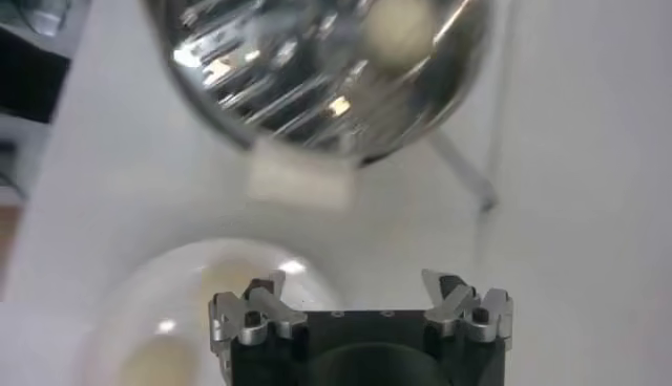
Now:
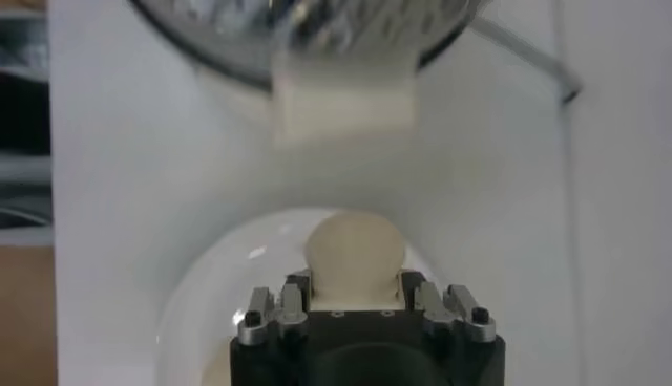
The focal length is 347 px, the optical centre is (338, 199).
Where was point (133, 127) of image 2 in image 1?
[129, 139]
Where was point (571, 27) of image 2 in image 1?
[500, 156]
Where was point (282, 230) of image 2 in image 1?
[230, 257]
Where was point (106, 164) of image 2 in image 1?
[94, 162]
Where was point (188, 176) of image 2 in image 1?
[163, 191]
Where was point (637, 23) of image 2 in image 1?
[548, 167]
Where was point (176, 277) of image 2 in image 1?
[125, 275]
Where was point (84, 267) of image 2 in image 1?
[43, 246]
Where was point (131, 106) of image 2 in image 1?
[132, 121]
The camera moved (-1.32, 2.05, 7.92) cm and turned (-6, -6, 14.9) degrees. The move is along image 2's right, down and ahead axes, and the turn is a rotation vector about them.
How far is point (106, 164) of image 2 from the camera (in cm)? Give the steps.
Match in image 1: (94, 162)
Lens distortion: small
With the camera's turn undone = (94, 162) rotated by (6, 6, -14.9) degrees = (137, 185)
Disparity in x = 137 − 106 = 31 px
Pixels from centre = 137 − 338 = -201 px
Depth = (focal length × move right − pixels from centre × move ahead) / disparity = (347 × (-1.32) − (-201) × 7.92) / 31 = (-458.04 − (-1591.92)) / 31 = 1133.88 / 31 = 36.6 cm
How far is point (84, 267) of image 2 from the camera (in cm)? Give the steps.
Match in image 1: (43, 246)
Lens distortion: small
With the camera's turn undone = (43, 246) rotated by (6, 6, -14.9) degrees = (120, 270)
Disparity in x = 120 − 84 = 36 px
Pixels from centre = 120 − 338 = -218 px
Depth = (focal length × move right − pixels from centre × move ahead) / disparity = (347 × (-1.32) − (-218) × 7.92) / 36 = (-458.04 − (-1726.56)) / 36 = 1268.52 / 36 = 35.2 cm
